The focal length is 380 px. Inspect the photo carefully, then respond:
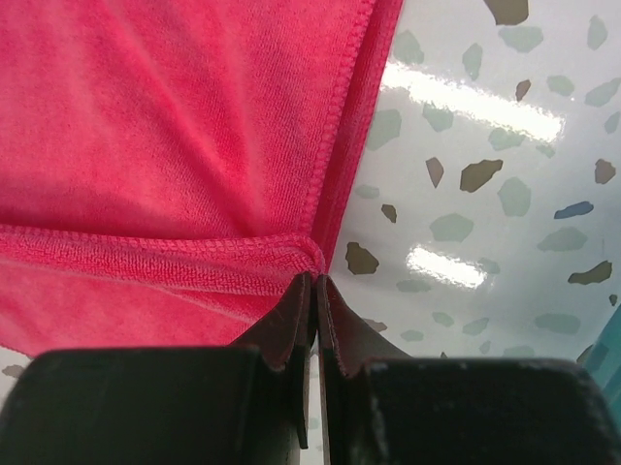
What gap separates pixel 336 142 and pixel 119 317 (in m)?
0.165

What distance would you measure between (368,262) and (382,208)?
2.9 centimetres

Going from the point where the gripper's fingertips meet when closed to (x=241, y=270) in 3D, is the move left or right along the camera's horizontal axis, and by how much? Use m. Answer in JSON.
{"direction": "left", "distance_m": 0.034}

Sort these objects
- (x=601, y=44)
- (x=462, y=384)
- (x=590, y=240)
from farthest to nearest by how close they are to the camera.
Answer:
(x=590, y=240) → (x=601, y=44) → (x=462, y=384)

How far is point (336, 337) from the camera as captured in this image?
0.284 feet

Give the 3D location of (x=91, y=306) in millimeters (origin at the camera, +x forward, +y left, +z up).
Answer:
(228, 137, -41)

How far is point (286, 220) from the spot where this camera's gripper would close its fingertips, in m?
0.043

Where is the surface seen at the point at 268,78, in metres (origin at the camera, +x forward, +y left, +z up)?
(0.167, 0.022, 0.070)

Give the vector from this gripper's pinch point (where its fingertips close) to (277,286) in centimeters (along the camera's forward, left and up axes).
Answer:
(2.4, 1.7, -0.4)

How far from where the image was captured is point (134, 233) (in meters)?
0.202

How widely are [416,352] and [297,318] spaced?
0.426 ft

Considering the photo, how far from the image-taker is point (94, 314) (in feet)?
0.754

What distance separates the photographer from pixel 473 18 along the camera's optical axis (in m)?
0.156

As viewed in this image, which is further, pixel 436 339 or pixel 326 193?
pixel 436 339

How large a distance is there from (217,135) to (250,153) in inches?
0.80

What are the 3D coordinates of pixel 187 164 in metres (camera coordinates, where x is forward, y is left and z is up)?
(0.188, 0.065, 0.037)

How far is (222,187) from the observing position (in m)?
0.190

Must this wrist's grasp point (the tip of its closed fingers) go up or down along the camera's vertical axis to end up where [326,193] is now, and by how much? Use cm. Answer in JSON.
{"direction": "up", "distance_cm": 3.9}

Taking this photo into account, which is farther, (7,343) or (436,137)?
(7,343)

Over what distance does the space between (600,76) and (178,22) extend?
0.182 metres

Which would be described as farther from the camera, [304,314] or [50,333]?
[50,333]

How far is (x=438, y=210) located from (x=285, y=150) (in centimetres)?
7.7

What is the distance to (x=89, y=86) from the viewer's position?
0.600 ft

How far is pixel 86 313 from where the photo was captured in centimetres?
23.0

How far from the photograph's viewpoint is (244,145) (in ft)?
0.585

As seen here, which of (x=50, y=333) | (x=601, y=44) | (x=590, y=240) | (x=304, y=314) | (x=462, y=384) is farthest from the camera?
(x=50, y=333)

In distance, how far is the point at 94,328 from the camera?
9.17 inches
